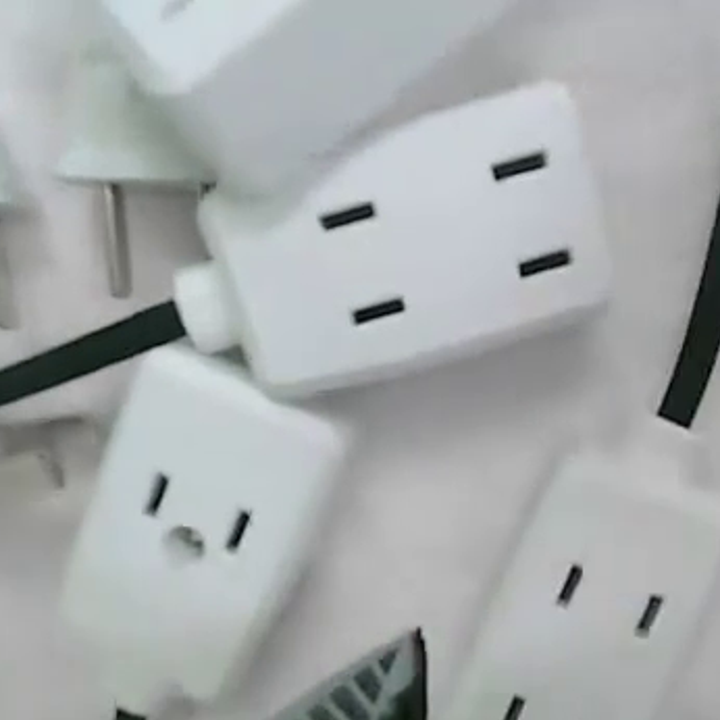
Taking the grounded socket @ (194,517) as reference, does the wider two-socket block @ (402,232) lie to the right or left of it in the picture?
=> right
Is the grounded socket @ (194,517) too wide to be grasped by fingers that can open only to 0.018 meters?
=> Yes
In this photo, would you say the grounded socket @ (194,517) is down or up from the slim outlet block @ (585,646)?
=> up
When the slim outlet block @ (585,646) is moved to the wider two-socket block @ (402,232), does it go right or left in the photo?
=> left
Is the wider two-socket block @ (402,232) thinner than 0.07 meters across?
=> Yes
